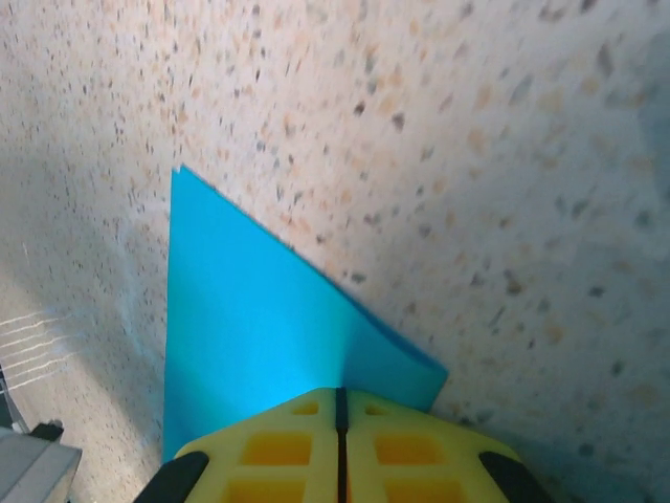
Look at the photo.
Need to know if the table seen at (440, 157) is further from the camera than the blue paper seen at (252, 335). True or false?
false
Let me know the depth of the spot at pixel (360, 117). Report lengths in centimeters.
about 7.3 cm
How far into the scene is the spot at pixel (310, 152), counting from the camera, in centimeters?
about 8.3 cm
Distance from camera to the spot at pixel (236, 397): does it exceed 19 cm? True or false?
false
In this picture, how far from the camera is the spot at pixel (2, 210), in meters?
about 0.310 m
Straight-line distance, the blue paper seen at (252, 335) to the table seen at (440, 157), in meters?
about 0.073 m
